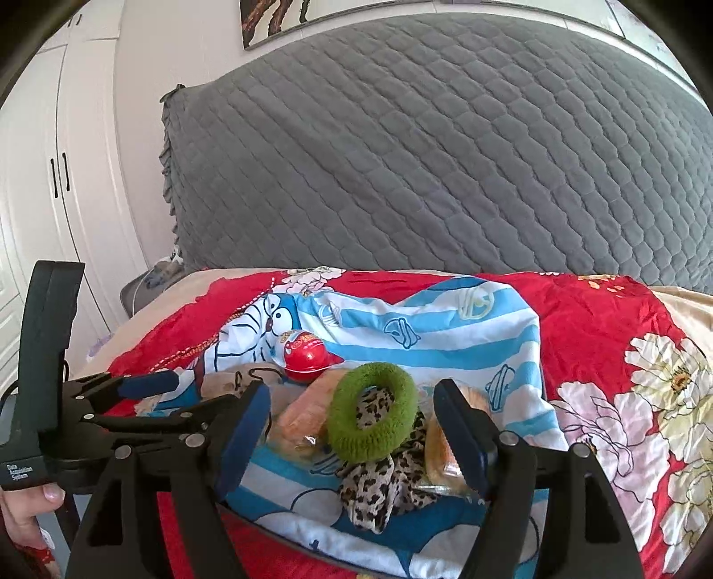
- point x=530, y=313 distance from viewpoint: 19.9 centimeters.
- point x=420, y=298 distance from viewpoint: 27.6 centimeters.
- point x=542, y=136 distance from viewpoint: 30.8 centimeters.
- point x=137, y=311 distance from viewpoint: 76.8 centimeters.
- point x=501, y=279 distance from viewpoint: 35.8 centimeters.
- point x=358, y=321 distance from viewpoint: 28.5 centimeters.
